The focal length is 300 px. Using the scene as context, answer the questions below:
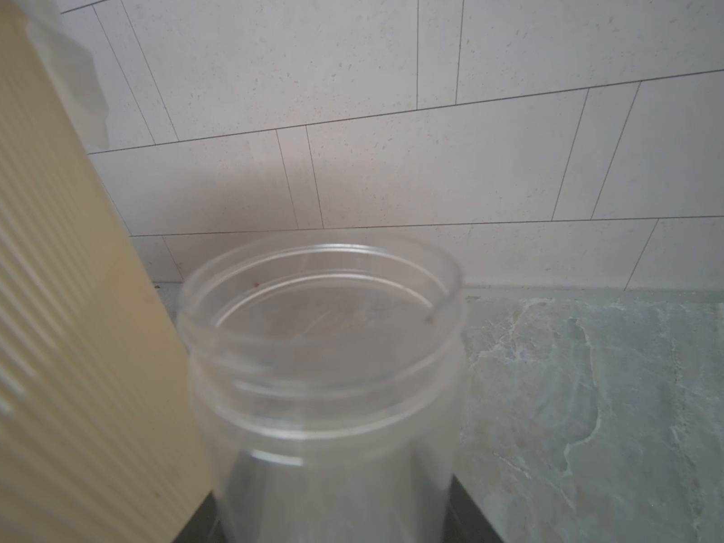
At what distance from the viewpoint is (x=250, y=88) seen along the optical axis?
33.0cm

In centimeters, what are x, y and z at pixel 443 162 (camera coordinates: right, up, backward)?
(8.9, 11.2, -35.5)

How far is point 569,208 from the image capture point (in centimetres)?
36.9

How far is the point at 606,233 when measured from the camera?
0.379 metres

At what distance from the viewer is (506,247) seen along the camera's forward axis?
40.1 cm

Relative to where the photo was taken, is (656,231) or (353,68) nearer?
(353,68)

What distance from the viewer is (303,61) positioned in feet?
1.027

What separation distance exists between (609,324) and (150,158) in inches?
22.44

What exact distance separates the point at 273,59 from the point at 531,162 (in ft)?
0.946

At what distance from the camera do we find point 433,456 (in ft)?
0.767

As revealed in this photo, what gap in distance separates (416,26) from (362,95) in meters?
0.071

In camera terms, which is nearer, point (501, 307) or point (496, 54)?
point (496, 54)

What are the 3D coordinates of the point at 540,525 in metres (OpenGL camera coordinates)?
(0.119, -0.160, -0.207)

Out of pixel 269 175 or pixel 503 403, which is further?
pixel 269 175

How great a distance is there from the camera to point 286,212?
0.405 m

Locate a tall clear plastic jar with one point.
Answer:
(325, 399)

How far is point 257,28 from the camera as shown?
0.988 ft

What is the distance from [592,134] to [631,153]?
46mm
